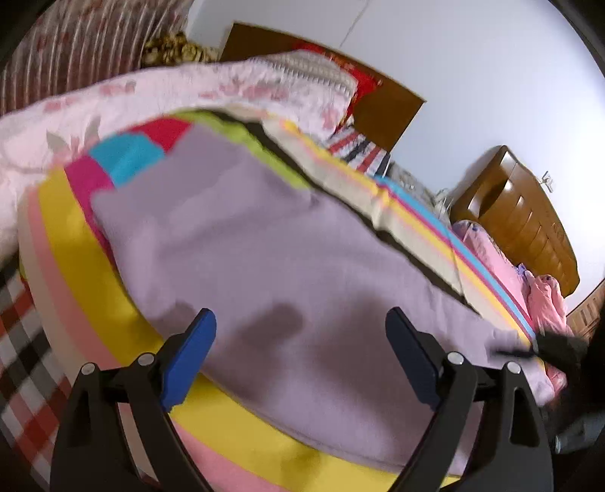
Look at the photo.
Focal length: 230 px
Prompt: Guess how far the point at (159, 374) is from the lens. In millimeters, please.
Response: 63mm

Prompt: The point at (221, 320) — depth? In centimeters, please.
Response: 12.8cm

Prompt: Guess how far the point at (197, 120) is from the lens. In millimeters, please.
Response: 252mm

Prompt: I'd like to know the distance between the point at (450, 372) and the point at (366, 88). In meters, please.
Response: 1.428m

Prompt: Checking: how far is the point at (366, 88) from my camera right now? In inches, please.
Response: 42.1in

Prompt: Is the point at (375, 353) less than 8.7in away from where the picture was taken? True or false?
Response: True

